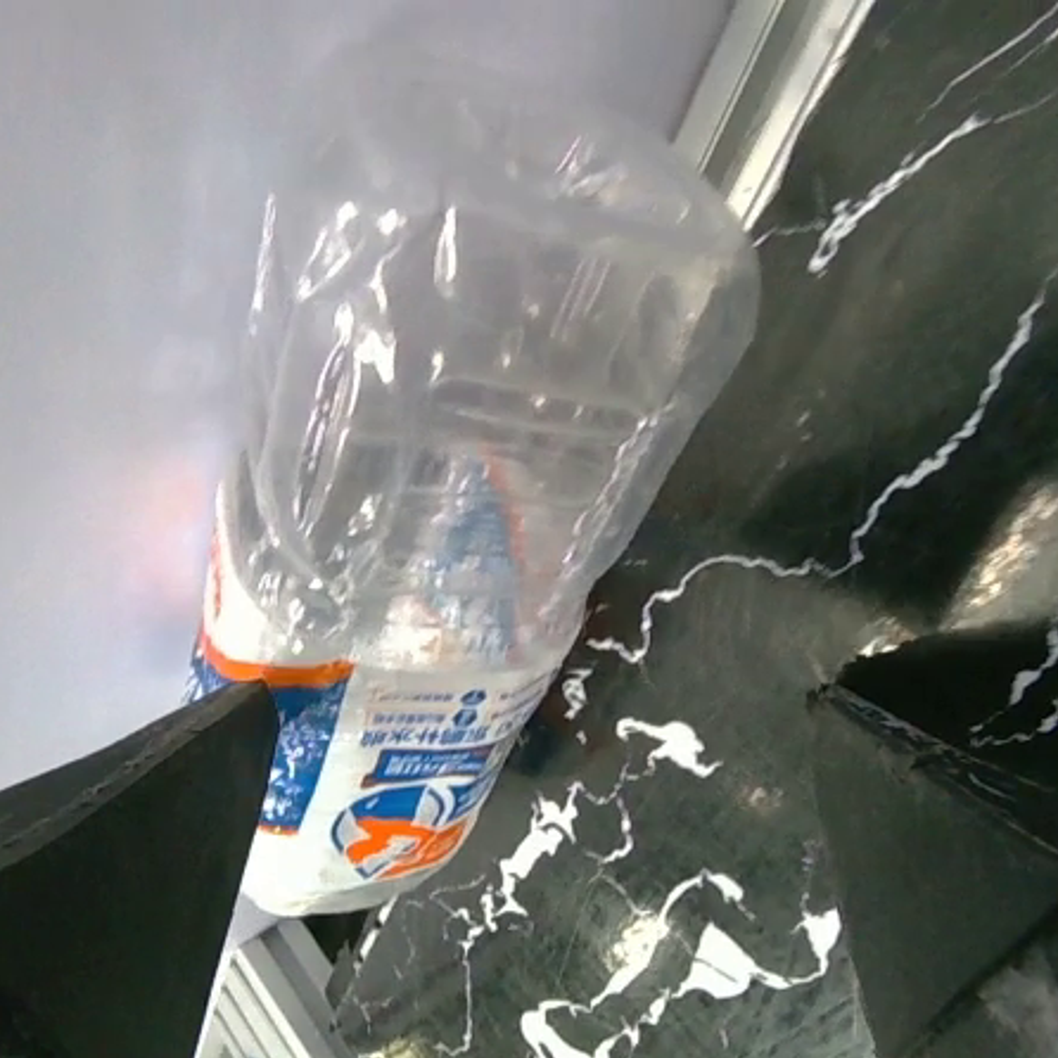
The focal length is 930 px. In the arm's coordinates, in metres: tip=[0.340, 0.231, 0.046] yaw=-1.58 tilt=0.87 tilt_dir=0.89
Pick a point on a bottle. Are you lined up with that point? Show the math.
Bottle: at (508, 295)
Going straight down, the gripper lands at: (664, 632)
Offset right in the image ≈ -0.007 m
Offset up in the image ≈ 0.062 m
Image right, in the arm's axes = (cos(yaw), sin(yaw)) = (cos(-1.58), sin(-1.58)) = (-0.009, -1.000)
Image up, in the arm's axes = (-sin(yaw), cos(yaw)) = (1.000, -0.009)
Move = offset right × image right + offset up × image up = -0.007 × (-0.009, -1.000) + 0.062 × (1.000, -0.009) = (0.062, 0.006) m
New position = tip + move = (0.340, 0.231) + (0.062, 0.006) = (0.402, 0.237) m
Length of the move = √(0.062² + 0.006²) = 0.062 m
Lined up (within 0.02 m)? 0.062 ≥ 0.02, so no
